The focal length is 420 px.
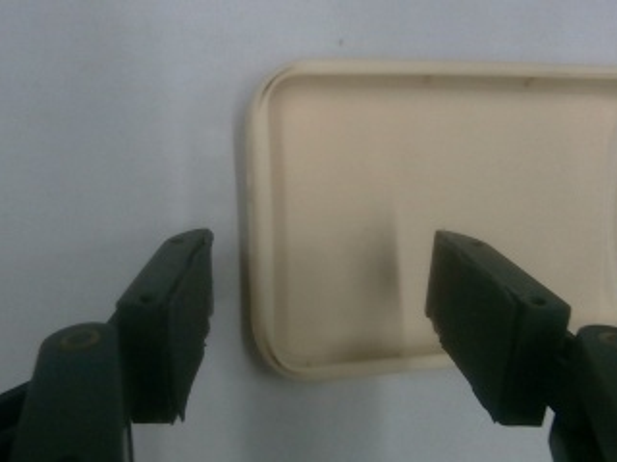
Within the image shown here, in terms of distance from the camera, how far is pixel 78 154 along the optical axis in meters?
0.10

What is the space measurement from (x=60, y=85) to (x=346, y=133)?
0.248 feet

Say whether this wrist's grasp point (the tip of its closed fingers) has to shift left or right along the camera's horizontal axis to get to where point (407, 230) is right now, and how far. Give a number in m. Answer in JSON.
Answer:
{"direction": "right", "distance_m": 0.027}

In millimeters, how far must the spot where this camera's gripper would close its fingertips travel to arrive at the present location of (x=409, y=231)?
31

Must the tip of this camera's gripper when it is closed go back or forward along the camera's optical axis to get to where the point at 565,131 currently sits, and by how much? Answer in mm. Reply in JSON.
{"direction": "forward", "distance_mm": 21}

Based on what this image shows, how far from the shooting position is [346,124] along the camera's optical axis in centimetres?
11.9

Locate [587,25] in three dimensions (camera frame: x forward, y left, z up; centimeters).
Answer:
(13.4, -8.5, 6.3)

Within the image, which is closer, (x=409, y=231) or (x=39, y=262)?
(x=39, y=262)

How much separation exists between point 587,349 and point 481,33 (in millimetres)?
99

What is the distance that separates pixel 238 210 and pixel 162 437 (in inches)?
2.60

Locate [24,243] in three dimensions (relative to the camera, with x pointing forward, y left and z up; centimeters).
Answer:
(10.2, 7.2, -0.3)

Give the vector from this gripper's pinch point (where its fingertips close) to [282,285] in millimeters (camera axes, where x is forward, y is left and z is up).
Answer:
(5, 9, -9)

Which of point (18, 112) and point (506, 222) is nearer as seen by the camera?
point (18, 112)

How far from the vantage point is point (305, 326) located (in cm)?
12.0

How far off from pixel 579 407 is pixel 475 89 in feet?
0.31

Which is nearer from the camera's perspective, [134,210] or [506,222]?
[134,210]

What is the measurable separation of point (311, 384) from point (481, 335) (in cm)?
5.9

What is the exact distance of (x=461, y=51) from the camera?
0.12 metres

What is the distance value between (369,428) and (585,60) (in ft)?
0.43

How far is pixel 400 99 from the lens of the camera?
0.399 ft

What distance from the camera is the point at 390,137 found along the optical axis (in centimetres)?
12.2

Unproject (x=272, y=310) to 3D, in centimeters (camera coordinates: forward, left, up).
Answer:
(11.7, 1.0, -2.2)

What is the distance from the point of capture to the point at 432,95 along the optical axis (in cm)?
12.4

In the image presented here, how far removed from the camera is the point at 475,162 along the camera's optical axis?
0.420ft

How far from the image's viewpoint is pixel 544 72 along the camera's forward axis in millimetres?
130
